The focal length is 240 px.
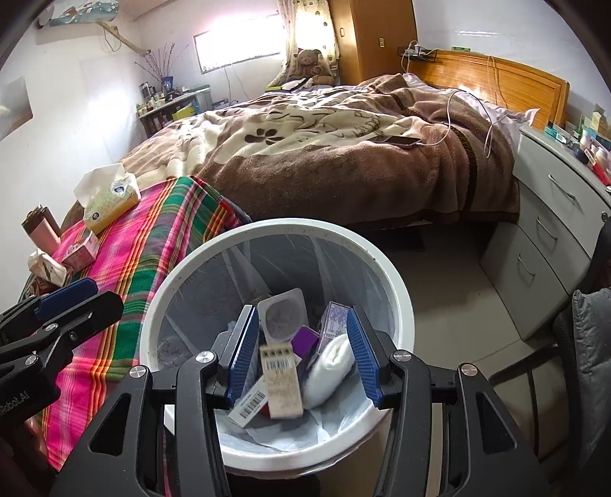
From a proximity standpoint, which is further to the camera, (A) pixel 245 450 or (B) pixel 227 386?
(A) pixel 245 450

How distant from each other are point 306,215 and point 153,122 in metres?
2.453

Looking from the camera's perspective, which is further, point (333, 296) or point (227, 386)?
point (333, 296)

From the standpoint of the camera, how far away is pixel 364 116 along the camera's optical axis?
2.231 ft

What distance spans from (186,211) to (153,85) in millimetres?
2720

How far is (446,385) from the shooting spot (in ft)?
0.202

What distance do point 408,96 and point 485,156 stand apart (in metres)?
0.605

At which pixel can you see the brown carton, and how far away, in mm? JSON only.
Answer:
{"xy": [281, 382], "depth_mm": 205}

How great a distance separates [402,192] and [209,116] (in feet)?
3.894

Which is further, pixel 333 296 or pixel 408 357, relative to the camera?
pixel 333 296

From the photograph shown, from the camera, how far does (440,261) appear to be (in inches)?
31.08

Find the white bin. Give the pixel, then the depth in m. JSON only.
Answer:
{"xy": [397, 291], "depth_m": 0.175}

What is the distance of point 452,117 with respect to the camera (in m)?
0.558

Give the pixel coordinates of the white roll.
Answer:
(328, 367)

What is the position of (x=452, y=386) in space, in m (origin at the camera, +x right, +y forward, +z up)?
(0.055, 0.061, -0.047)

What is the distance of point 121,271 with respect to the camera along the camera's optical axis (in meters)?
0.252

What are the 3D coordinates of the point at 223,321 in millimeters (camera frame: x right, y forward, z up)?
(-96, 279, -85)

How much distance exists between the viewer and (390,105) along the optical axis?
2.810ft

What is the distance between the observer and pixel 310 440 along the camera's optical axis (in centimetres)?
13.2

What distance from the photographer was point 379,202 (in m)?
0.528
